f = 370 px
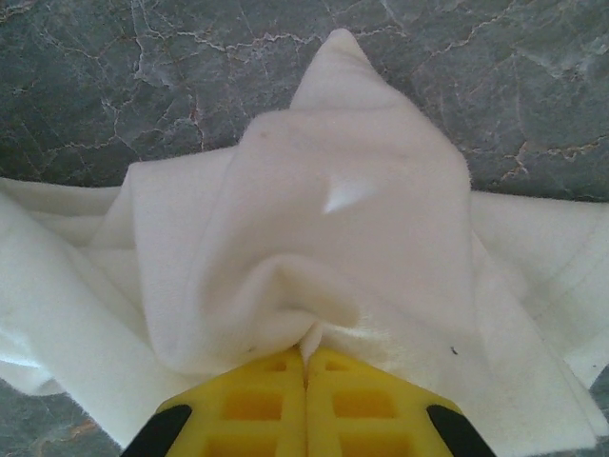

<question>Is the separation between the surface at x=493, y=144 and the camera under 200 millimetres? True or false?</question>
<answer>True</answer>
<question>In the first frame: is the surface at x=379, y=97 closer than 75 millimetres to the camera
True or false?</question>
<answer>False</answer>
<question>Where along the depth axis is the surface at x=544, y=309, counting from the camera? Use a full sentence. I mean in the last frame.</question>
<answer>The surface at x=544, y=309 appears at a camera distance of 120 millimetres.</answer>
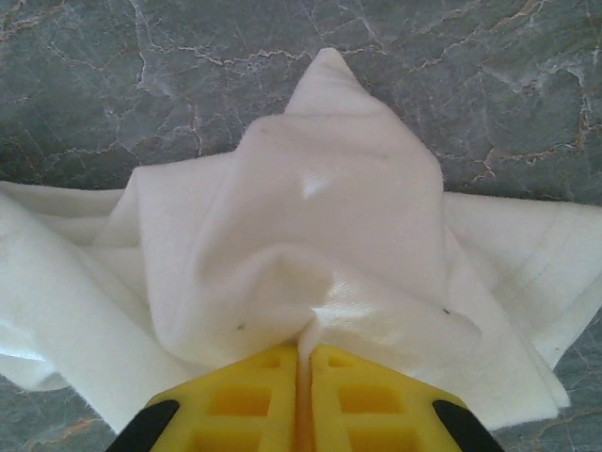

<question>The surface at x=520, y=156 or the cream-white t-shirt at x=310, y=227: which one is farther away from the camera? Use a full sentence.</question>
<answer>Of the surface at x=520, y=156 and the cream-white t-shirt at x=310, y=227, the more remote from the camera is the surface at x=520, y=156.</answer>
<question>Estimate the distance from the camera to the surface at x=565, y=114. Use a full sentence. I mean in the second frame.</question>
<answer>In camera coordinates, the surface at x=565, y=114 has a depth of 124 millimetres.</answer>
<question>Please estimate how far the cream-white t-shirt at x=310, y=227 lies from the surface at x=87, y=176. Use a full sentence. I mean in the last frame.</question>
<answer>The distance separating the cream-white t-shirt at x=310, y=227 and the surface at x=87, y=176 is roughly 106 millimetres.</answer>
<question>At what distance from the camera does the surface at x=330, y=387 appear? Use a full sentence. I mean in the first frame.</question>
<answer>In camera coordinates, the surface at x=330, y=387 has a depth of 70 millimetres.</answer>
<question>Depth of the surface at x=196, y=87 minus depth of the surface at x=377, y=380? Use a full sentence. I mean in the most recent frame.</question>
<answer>The depth of the surface at x=196, y=87 minus the depth of the surface at x=377, y=380 comes out to 64 millimetres.</answer>
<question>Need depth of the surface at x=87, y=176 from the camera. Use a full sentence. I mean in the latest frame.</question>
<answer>Relative to the camera, the surface at x=87, y=176 sits at a depth of 150 millimetres.</answer>
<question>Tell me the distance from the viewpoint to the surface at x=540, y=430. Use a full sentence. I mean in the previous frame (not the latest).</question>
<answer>Judging by eye, the surface at x=540, y=430 is 100 millimetres from the camera.</answer>
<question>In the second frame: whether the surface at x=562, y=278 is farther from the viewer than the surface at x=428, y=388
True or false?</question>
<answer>True</answer>
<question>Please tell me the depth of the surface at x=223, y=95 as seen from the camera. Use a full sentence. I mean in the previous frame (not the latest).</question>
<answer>The distance between the camera and the surface at x=223, y=95 comes out to 126 millimetres.</answer>
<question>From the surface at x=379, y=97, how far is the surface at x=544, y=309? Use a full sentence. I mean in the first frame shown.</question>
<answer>Measured point to point, the surface at x=379, y=97 and the surface at x=544, y=309 are 87 millimetres apart.</answer>
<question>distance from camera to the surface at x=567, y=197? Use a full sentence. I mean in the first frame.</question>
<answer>Measured from the camera, the surface at x=567, y=197 is 119 millimetres away.</answer>
